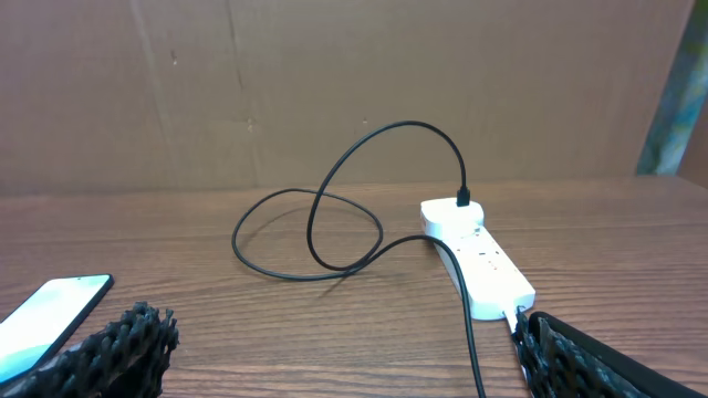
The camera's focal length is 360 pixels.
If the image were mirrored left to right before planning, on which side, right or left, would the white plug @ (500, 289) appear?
left
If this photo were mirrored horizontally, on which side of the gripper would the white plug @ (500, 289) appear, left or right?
left
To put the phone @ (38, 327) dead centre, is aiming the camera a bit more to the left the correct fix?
yes
